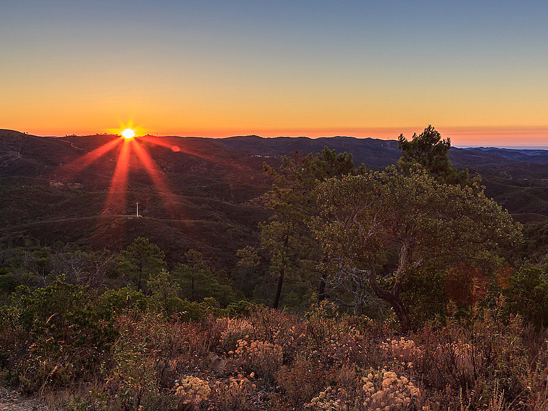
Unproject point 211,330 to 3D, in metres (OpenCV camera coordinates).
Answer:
(-1.24, 2.47, 6.80)

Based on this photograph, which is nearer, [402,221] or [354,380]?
[354,380]

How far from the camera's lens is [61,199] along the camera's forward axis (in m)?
75.9

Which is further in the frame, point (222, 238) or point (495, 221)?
point (222, 238)

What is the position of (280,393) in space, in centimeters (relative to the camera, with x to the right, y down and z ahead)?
(9, 256, 463)

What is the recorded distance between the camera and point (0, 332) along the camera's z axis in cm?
605

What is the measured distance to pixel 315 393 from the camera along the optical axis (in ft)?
14.2

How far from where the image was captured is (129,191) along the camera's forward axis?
79073 mm

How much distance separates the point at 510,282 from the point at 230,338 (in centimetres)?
753

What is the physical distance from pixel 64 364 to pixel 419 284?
9.20 metres

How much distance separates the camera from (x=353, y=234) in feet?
41.7

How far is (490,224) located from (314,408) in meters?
10.7

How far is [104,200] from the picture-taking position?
2802 inches

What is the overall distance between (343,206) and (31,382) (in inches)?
443

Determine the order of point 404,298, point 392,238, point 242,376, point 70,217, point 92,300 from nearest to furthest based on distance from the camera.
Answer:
point 242,376, point 92,300, point 404,298, point 392,238, point 70,217

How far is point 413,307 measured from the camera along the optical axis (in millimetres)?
10414

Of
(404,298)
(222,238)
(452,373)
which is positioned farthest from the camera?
(222,238)

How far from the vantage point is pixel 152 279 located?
23.3m

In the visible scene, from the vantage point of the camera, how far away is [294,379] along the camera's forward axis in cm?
457

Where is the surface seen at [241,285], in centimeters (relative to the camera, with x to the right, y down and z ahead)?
(-367, 922, 3929)

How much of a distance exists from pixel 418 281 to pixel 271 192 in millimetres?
14355

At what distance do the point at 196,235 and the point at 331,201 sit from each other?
4129 cm

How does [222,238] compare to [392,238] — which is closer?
[392,238]
